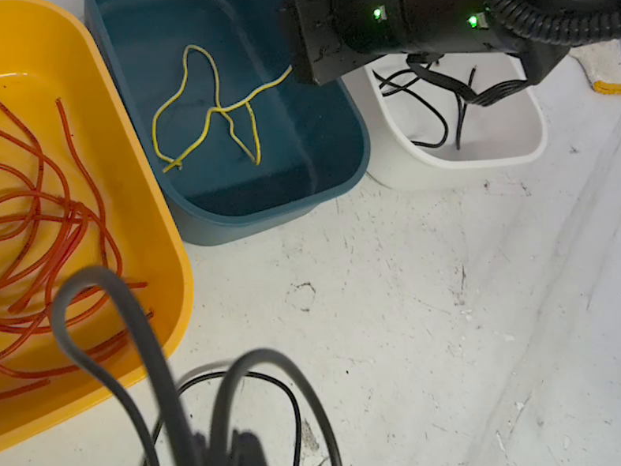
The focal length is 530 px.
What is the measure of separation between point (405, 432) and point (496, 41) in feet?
0.820

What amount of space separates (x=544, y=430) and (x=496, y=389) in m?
0.041

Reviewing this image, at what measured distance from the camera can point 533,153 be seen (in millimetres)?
460

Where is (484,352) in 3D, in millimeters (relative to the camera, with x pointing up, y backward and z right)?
(-81, -443, 127)

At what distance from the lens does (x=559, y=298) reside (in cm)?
49.8

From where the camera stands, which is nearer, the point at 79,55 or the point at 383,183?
the point at 79,55

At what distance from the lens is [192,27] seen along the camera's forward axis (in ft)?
1.444

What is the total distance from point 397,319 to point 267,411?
12.2 cm

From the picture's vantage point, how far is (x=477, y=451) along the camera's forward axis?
40.7cm

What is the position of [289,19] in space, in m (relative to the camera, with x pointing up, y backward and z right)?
(0.118, -0.305, -0.013)

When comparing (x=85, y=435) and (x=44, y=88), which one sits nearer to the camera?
(x=85, y=435)

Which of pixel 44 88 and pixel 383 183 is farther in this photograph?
pixel 383 183

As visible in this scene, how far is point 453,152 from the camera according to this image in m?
0.515

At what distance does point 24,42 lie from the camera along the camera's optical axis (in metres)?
0.335

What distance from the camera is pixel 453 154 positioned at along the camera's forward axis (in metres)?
0.514

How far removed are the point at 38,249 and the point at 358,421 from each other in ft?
0.765

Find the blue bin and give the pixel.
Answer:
(243,216)

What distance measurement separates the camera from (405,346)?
1.360 feet

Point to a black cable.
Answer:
(144, 346)
